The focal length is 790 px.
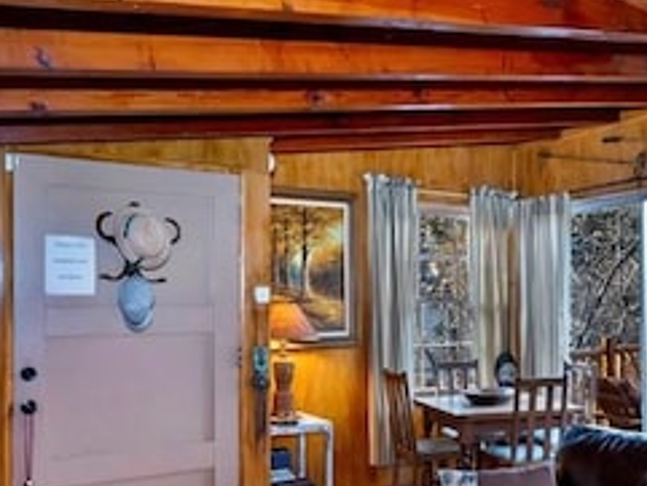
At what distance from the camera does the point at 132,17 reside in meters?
2.64

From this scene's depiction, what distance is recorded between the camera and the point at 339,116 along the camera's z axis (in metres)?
4.45

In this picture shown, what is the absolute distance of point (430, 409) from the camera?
4977 millimetres

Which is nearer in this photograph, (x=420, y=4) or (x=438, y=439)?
(x=420, y=4)

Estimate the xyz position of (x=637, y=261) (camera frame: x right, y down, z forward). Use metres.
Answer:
(2.19, 0.13, 5.23)

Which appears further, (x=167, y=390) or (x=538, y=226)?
(x=538, y=226)

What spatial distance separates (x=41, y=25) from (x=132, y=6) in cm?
60

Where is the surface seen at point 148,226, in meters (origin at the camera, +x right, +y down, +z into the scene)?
(-0.85, -0.07, 4.24)

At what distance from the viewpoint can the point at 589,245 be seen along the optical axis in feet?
18.7

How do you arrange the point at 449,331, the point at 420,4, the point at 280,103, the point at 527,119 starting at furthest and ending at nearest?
the point at 449,331 → the point at 527,119 → the point at 280,103 → the point at 420,4

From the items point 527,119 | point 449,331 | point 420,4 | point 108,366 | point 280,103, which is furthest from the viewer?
point 449,331

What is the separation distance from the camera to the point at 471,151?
613 cm

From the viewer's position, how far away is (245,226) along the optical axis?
15.0 feet

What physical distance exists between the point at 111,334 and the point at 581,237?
3.42 m

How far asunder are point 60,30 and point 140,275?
1798mm

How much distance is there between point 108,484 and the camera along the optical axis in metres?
4.13

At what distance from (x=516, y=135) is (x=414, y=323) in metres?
1.54

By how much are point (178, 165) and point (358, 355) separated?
6.73ft

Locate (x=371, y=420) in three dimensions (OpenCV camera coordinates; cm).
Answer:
(37, 127, 558)

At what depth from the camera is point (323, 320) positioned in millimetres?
5650

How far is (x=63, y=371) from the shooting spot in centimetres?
409

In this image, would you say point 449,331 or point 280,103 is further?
point 449,331

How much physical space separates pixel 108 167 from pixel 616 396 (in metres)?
3.27
